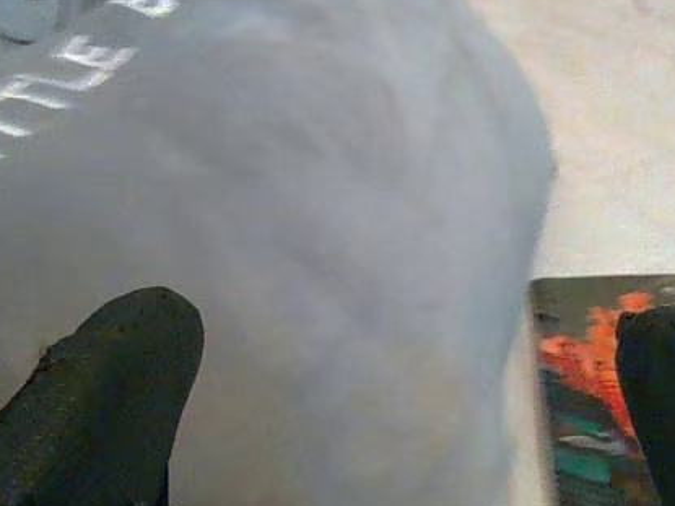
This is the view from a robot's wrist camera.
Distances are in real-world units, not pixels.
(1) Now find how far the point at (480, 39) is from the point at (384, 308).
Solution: approximately 19.6 centimeters
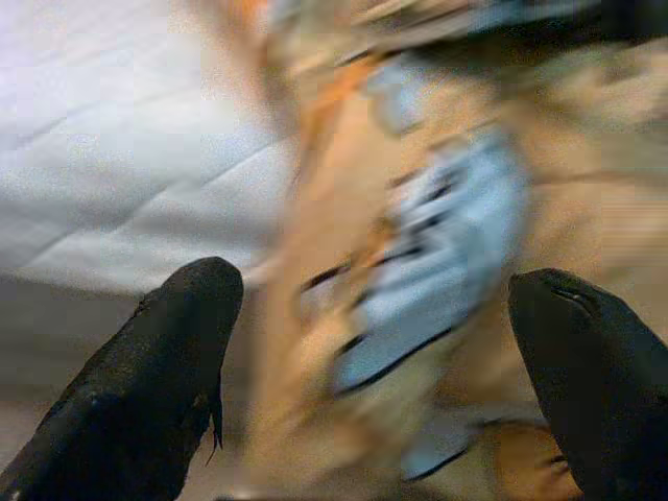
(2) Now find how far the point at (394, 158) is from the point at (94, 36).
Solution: approximately 38.5 centimeters
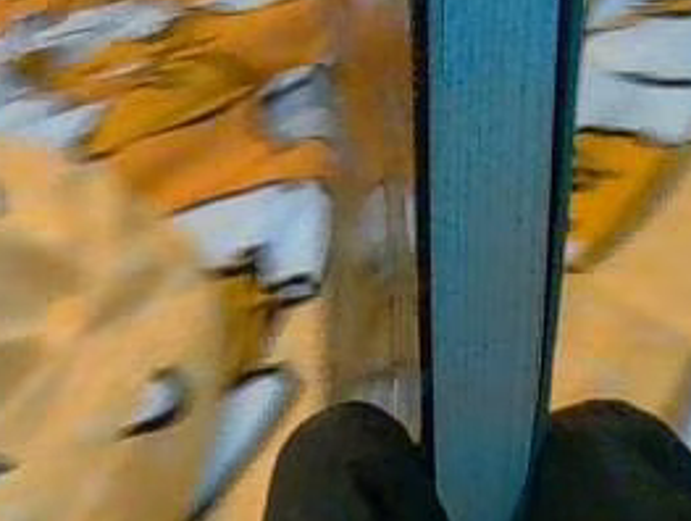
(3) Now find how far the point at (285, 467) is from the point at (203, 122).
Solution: approximately 59.6 centimeters
